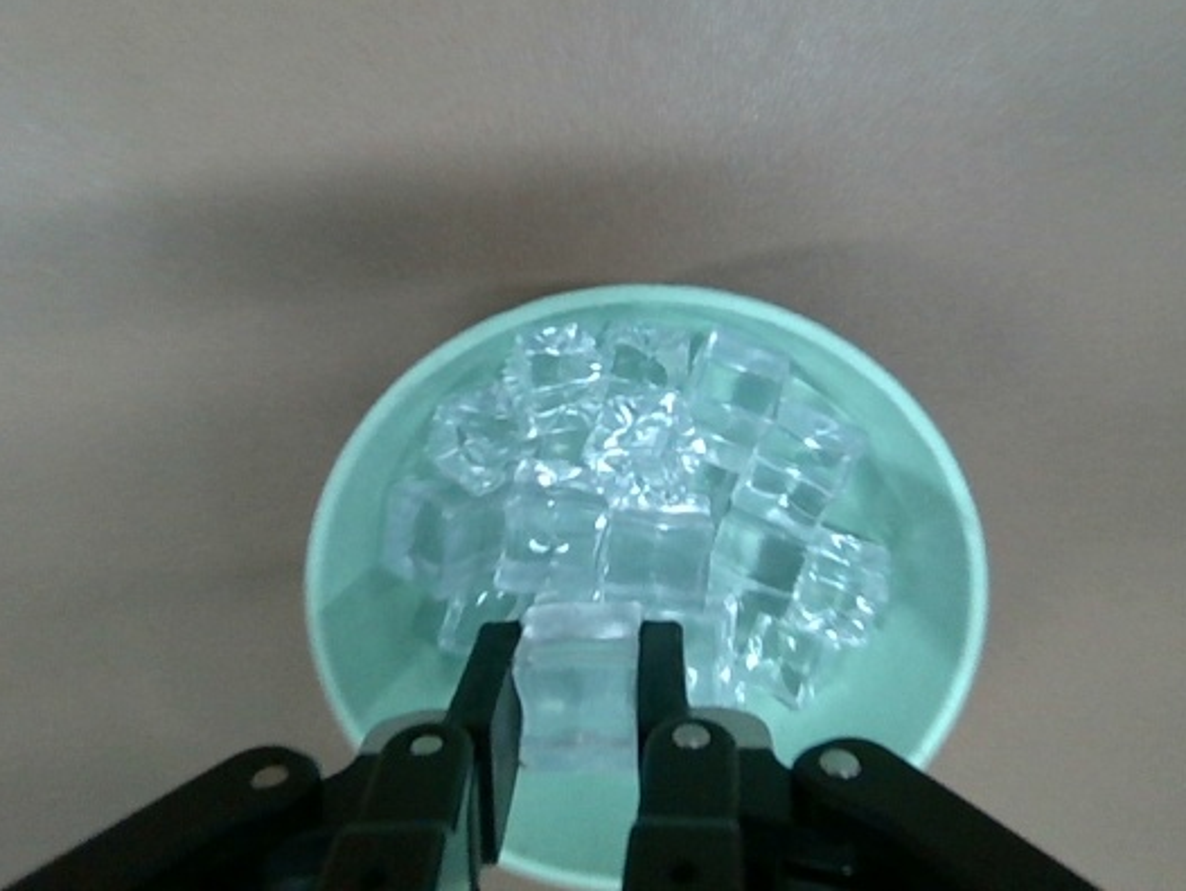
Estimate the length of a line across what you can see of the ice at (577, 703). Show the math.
Real size ≈ 2.8 cm
Endpoints: (577, 603), (577, 770)
Size in the image = 770 − 603 = 167 px
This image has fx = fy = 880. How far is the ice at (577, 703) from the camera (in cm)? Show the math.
Depth = focal length × real size / size in the image = 880 × 2.8 / 167 = 14.8 cm
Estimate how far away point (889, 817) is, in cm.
9.8
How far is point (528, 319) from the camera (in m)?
0.158
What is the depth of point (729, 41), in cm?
19.5
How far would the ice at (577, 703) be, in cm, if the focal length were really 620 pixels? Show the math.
Depth = focal length × real size / size in the image = 620 × 2.8 / 167 = 10.4 cm
